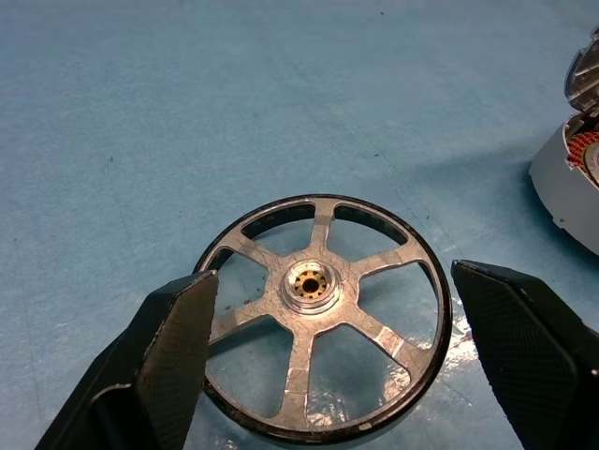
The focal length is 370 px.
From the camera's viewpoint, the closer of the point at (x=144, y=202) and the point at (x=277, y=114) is the point at (x=144, y=202).
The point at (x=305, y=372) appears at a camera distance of 106 millimetres.
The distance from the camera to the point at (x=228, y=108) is 190 millimetres.
